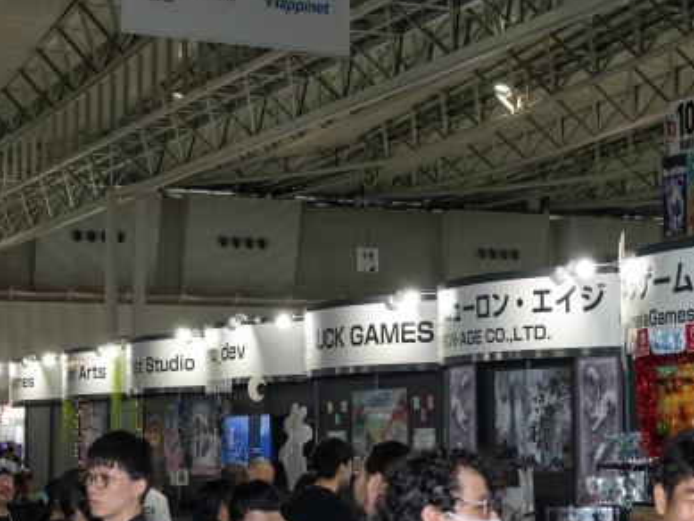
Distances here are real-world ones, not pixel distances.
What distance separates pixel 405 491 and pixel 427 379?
951 centimetres

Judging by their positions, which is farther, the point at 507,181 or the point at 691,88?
the point at 507,181

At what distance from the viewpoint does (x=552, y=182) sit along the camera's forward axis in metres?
26.5

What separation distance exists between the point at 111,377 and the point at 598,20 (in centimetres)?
711

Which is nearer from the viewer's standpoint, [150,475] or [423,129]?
[150,475]

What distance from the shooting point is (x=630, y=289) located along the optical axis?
338 inches

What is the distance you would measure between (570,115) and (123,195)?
257 inches

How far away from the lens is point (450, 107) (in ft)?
74.4

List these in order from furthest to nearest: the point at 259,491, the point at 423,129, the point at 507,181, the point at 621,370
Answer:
the point at 507,181 > the point at 423,129 > the point at 621,370 > the point at 259,491

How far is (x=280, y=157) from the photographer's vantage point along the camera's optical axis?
25.7 m

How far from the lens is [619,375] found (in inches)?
391

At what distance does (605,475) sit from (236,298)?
20.8m

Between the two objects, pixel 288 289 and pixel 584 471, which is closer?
pixel 584 471

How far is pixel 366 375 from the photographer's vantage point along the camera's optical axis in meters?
13.0

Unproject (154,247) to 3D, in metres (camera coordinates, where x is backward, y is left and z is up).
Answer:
(-27.56, 3.30, 0.23)

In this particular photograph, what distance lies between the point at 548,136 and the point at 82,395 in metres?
8.12

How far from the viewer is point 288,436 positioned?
48.5 ft

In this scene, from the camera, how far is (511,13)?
12691mm

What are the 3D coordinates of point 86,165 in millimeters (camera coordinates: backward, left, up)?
(-21457, 3463, 1272)

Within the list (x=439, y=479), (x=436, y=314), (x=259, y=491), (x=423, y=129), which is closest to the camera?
(x=439, y=479)

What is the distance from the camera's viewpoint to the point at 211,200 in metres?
28.0

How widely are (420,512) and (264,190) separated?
83.8ft

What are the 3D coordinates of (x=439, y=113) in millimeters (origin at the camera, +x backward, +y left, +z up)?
(-23172, -1354, 2142)
